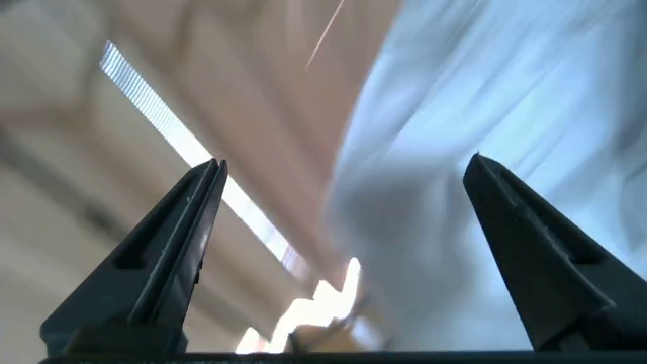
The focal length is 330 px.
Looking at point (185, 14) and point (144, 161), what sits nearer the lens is point (185, 14).
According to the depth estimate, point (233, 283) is 99 cm from the camera.
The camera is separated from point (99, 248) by 76 cm.
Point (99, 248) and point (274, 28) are 63 cm apart.
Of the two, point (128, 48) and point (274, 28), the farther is point (274, 28).
